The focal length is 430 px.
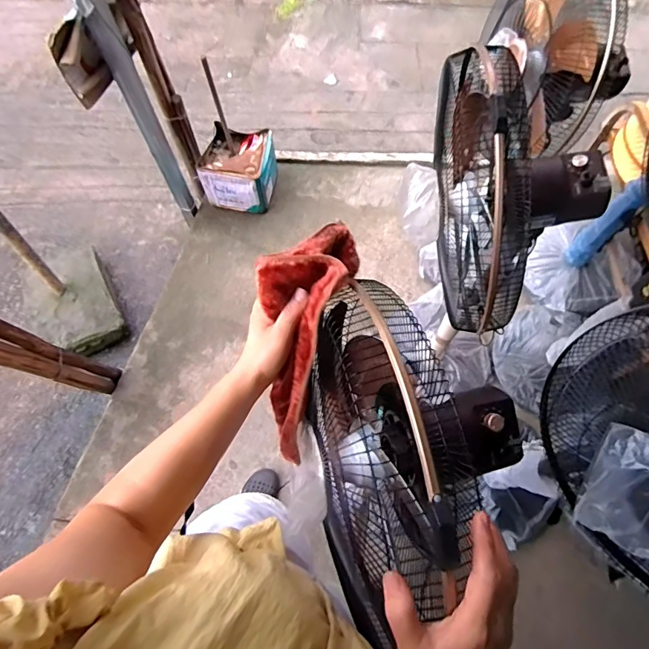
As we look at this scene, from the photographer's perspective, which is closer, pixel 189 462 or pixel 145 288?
pixel 189 462

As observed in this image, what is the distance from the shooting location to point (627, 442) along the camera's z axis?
46.2 centimetres

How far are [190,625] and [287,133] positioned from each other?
2611 mm

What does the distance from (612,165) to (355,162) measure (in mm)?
901

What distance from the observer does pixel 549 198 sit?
651mm

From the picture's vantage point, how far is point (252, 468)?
1.356 meters

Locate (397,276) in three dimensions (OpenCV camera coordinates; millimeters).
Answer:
(275, -180, 1633)

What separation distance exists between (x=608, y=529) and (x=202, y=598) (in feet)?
1.558

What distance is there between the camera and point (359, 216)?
5.690ft

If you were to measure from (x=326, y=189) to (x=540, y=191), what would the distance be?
118.3cm

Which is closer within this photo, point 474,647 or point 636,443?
point 474,647

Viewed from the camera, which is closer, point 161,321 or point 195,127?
point 161,321

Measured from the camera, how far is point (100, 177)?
2237 mm

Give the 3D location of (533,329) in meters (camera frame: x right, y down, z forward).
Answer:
(0.716, 0.017, 1.486)

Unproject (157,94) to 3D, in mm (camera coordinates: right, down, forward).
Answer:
(-498, -684, 1290)

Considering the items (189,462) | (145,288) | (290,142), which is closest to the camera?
(189,462)

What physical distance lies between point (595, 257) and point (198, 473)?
5.185 feet

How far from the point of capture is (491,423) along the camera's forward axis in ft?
1.713

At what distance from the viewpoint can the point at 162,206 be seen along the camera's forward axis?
6.972 ft

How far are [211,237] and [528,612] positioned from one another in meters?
1.607

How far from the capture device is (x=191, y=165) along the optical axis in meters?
1.570

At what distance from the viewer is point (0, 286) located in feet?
6.018

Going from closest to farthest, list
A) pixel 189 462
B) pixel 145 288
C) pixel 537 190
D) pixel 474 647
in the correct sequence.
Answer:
1. pixel 474 647
2. pixel 189 462
3. pixel 537 190
4. pixel 145 288
